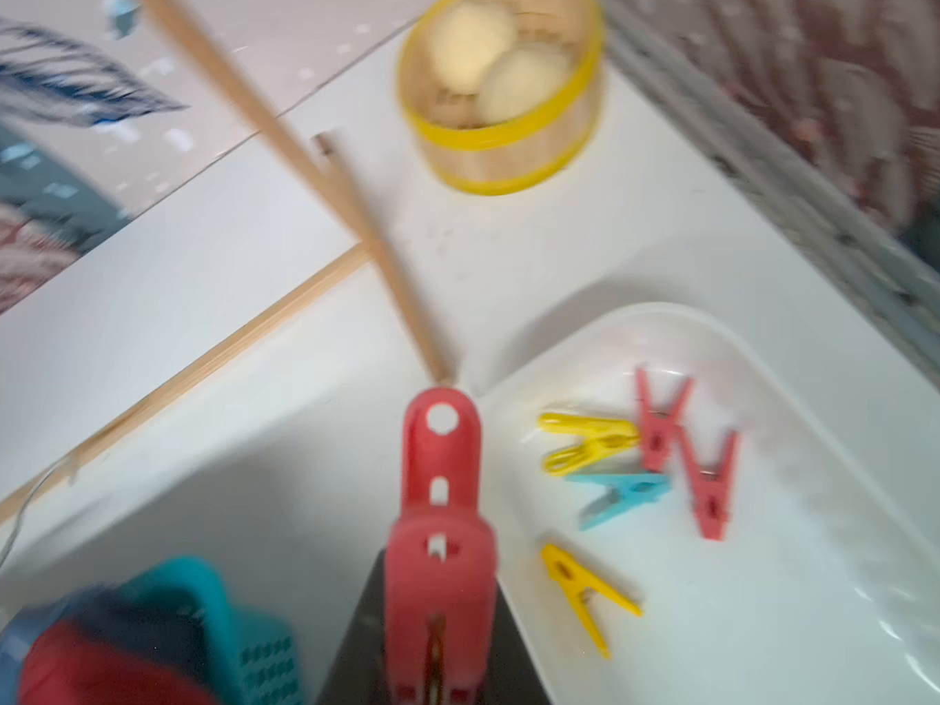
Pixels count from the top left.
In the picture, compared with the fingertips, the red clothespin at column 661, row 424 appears higher.
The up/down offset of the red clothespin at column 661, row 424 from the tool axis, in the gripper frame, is 0.088 metres down.
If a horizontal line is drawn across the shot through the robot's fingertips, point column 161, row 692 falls below it.
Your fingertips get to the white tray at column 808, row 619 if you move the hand 0.184 metres right, 0.139 metres down and 0.077 metres forward.
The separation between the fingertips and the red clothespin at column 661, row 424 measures 0.219 metres.
